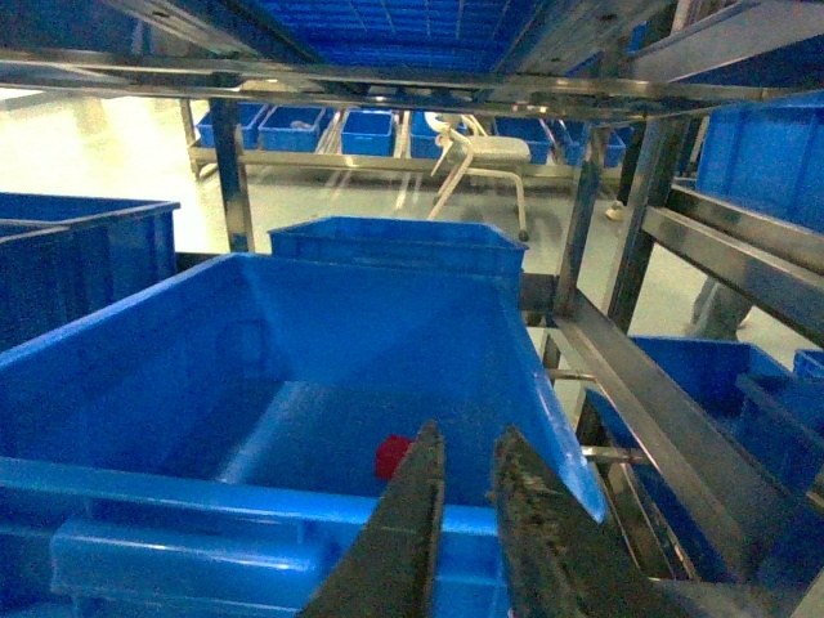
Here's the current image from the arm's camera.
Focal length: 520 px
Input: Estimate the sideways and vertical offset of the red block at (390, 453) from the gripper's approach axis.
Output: Aligning the claw with the red block at (390, 453) in the gripper's frame takes 4.1 centimetres to the left and 27.9 centimetres down.
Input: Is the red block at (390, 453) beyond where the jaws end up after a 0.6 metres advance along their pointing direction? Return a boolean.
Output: false
